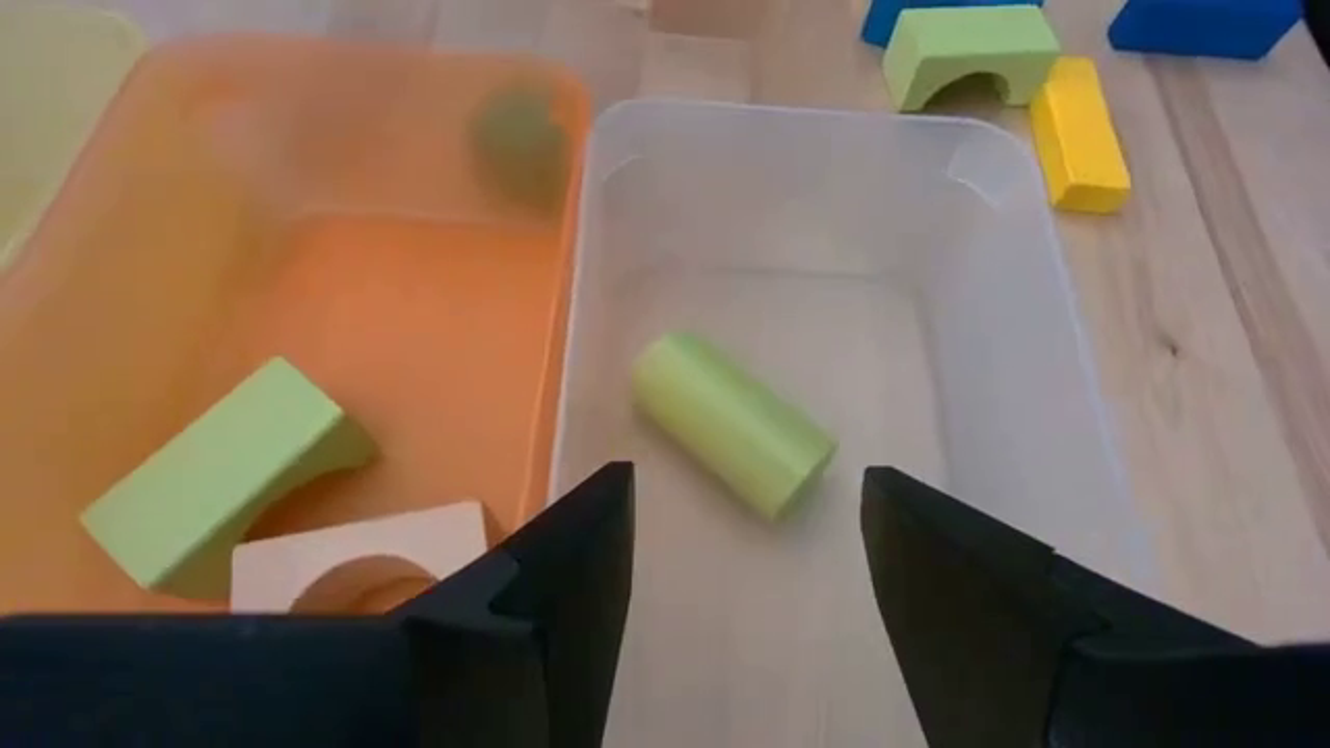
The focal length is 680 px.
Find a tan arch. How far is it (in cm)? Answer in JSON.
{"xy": [354, 593], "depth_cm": 17.9}
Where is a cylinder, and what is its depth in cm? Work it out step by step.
Position in the image: (732, 424)
Edges: (643, 353), (810, 487)
Size in the image = √((810 − 643)² + (487 − 353)²) = 214 px
True size ≈ 6.3 cm
Depth = focal length × true size ÷ size in the image = 680 × 6.3 ÷ 214 = 20.0 cm
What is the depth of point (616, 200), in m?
0.207
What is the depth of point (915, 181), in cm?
20.9
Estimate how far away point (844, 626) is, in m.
0.193
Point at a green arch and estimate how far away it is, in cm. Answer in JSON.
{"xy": [219, 493], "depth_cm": 16.9}
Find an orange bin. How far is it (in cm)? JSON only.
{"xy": [208, 125], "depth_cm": 20.4}
